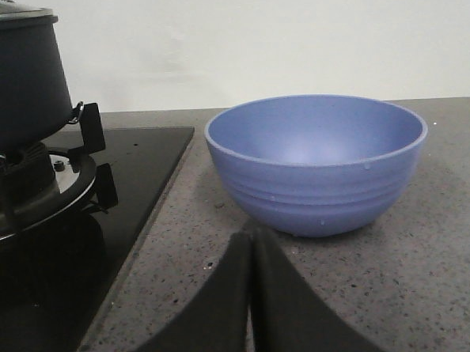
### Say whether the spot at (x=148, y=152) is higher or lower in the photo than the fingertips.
Higher

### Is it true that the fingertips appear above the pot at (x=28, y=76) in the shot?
No

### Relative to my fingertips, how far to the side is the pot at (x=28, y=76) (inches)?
Left: 6.1 inches

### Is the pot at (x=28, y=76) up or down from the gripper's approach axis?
Up

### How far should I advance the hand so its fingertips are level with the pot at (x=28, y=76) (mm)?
Approx. 176 millimetres

